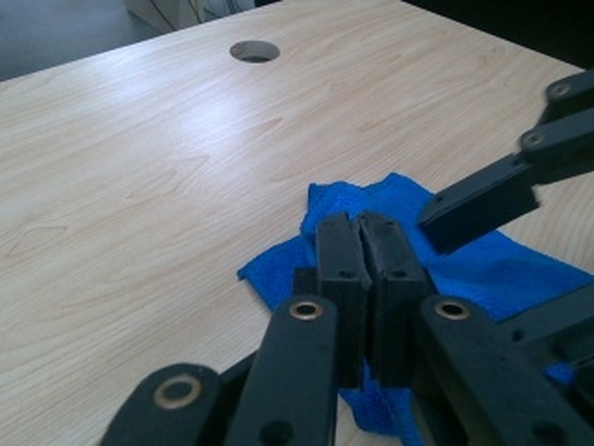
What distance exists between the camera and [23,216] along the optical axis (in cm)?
24.2

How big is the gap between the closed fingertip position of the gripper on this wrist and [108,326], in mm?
141

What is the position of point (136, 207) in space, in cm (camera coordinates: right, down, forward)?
(-9.8, -1.0, 25.1)

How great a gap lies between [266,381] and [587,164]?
0.433 ft

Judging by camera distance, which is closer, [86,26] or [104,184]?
[104,184]

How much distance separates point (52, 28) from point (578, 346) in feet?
6.822

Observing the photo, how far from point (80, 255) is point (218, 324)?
0.292 ft

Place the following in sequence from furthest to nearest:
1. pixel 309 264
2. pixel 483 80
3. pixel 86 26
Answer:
pixel 86 26, pixel 483 80, pixel 309 264

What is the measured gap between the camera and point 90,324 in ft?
0.648

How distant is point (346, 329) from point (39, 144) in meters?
0.292

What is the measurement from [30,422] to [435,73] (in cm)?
40.3

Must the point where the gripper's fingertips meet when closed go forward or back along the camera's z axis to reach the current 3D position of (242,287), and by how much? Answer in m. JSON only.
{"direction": "forward", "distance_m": 0.102}

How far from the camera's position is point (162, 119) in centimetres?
31.4

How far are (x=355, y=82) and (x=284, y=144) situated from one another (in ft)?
0.383

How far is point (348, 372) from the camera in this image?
0.079 meters

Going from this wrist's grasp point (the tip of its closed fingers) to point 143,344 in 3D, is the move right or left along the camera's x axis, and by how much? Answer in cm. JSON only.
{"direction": "left", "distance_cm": 8.6}

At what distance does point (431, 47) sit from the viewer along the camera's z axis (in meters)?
0.430

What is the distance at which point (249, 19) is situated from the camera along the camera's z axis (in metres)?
0.452

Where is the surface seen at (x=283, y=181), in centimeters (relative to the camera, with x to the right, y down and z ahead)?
(-0.9, -2.8, 27.3)

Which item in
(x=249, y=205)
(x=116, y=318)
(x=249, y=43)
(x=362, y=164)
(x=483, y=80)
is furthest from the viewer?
(x=249, y=43)

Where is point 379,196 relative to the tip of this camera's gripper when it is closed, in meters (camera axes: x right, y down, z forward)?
(0.039, -0.025, 0.145)

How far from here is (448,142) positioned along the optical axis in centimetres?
31.3

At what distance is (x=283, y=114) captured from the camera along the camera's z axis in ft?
1.072

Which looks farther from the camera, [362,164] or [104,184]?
[362,164]

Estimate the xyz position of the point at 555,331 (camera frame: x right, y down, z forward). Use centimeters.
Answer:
(5.4, 2.3, 8.1)

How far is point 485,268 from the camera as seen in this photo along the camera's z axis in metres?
0.221

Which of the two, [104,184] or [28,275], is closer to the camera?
[28,275]
